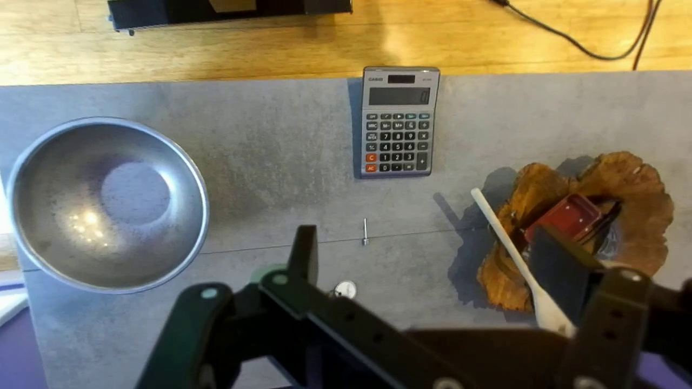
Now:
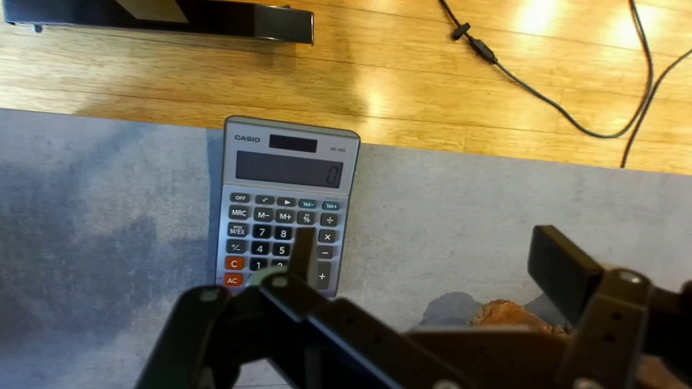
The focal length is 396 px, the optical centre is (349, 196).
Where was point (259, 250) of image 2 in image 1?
[385, 148]
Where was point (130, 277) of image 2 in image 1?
[311, 173]
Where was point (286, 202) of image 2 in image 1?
[398, 116]
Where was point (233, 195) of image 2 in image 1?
[368, 115]
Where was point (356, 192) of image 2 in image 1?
[437, 106]
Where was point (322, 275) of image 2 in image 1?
[422, 160]
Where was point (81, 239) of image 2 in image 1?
[284, 152]
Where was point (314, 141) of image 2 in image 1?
[413, 76]
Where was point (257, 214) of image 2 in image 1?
[382, 125]
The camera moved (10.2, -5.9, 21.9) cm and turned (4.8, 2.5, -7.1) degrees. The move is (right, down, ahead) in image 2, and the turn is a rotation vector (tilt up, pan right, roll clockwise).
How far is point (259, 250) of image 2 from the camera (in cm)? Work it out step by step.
Match in image 1: (385, 148)
Lens distortion: small
With the camera's turn undone = (385, 148) rotated by (-4.8, -2.5, 7.1) degrees = (371, 185)
Disparity in x = 371 - 259 = 112 px
Pixels from centre = 371 - 349 = 22 px
Depth = (focal length * move right - pixels from centre * move ahead) / disparity = (396 * 10.2 - 22 * 21.9) / 112 = (4039.2 - 481.8) / 112 = 3557.4 / 112 = 31.8 cm
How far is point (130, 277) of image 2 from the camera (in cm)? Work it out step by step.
Match in image 1: (311, 173)
Lens distortion: small
With the camera's turn undone = (311, 173) rotated by (-4.8, -2.5, 7.1) degrees = (295, 200)
Disparity in x = 295 - 130 = 165 px
Pixels from centre = 295 - 349 = -54 px
Depth = (focal length * move right - pixels from centre * move ahead) / disparity = (396 * 10.2 - (-54) * 21.9) / 165 = (4039.2 - (-1182.6)) / 165 = 5221.8 / 165 = 31.6 cm
